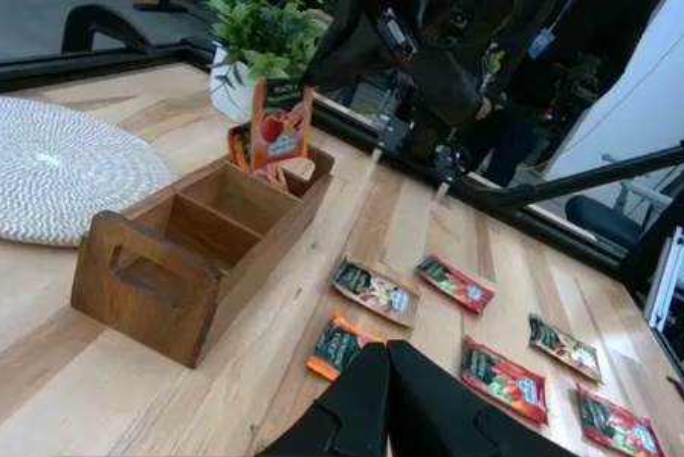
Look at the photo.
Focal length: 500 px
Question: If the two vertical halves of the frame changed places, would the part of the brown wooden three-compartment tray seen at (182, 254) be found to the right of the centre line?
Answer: yes

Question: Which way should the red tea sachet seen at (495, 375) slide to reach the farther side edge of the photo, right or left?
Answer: left

